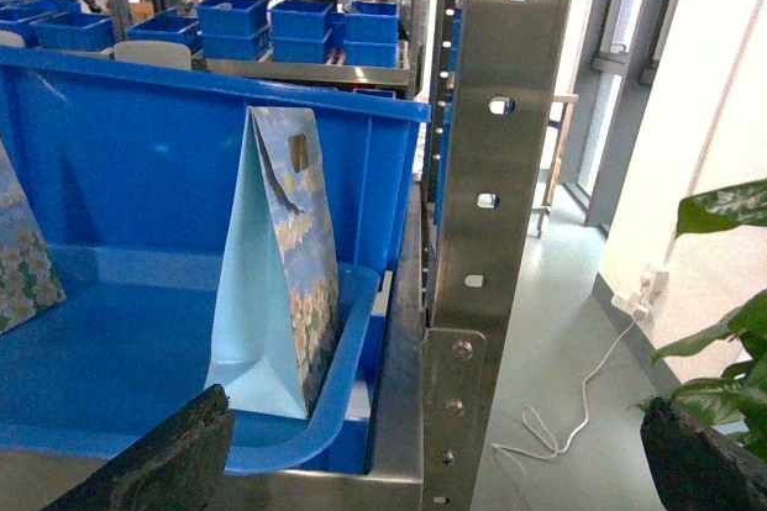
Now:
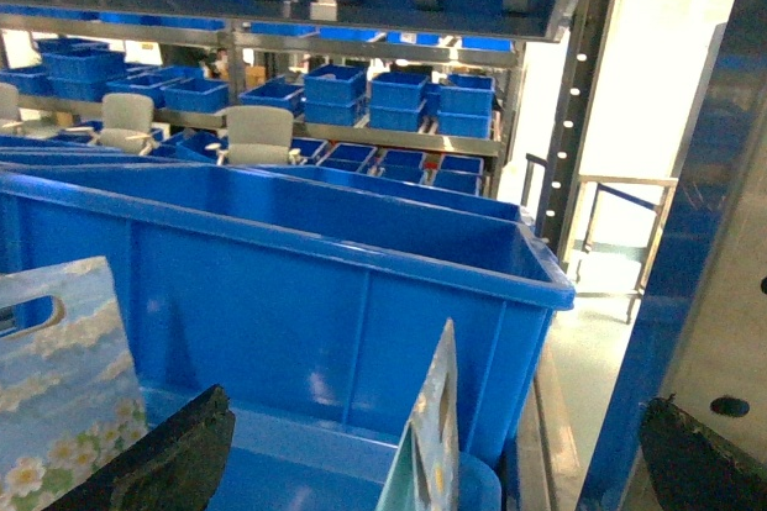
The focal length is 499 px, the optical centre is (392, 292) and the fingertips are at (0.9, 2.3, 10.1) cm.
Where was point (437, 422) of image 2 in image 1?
[288, 148]
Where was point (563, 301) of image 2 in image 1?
[420, 113]
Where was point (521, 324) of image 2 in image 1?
[388, 143]
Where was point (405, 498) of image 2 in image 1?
[259, 189]
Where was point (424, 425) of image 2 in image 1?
[267, 127]
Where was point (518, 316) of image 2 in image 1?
[384, 136]
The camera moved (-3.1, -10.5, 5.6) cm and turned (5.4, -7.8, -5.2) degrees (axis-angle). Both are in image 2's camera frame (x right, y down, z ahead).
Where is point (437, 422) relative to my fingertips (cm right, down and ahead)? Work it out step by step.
Same point in image 1: (288, 148)
Lens distortion: small
With the camera's turn undone = (288, 148) rotated by (-5.4, 7.8, 5.2) degrees = (370, 194)
Parallax in y = 194 - 422 = -228 px
Pixels from centre = 194 - 292 = -98 px
Depth = (focal length × move down - pixels from centre × move ahead) / parallax = (499 × (-10.5) - (-98) × 5.6) / (-228) = (-5239.5 - (-548.8)) / (-228) = -4690.7 / (-228) = 20.6 cm
Right of the camera = (x - centre x) × depth / focal length = (437 - 392) × 20.6 / 499 = 1.9 cm
Down from the camera = (y - centre y) × depth / focal length = (422 - 292) × 20.6 / 499 = 5.4 cm
From the fingertips = (right, down, depth) - fingertips = (1.9, 5.4, 20.6) - (0.9, 2.3, 10.1) = (1.0, 3.1, 10.5) cm
If I closed now, would that point be between the fingertips? no
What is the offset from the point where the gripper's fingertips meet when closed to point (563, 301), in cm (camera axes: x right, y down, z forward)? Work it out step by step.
Same point in image 1: (420, 113)
Lens distortion: small
With the camera's turn undone = (420, 113) rotated by (-5.4, 7.8, 5.2) degrees = (501, 168)
Parallax in y = 168 - 301 = -133 px
Pixels from centre = 168 - 292 = -124 px
Depth = (focal length × move down - pixels from centre × move ahead) / parallax = (499 × (-10.5) - (-124) × 5.6) / (-133) = (-5239.5 - (-694.4)) / (-133) = -4545.1 / (-133) = 34.2 cm
Right of the camera = (x - centre x) × depth / focal length = (563 - 392) × 34.2 / 499 = 11.7 cm
Down from the camera = (y - centre y) × depth / focal length = (301 - 292) × 34.2 / 499 = 0.6 cm
From the fingertips = (right, down, depth) - fingertips = (11.7, 0.6, 34.2) - (0.9, 2.3, 10.1) = (10.8, -1.7, 24.1) cm
If I closed now, would that point be between the fingertips? no
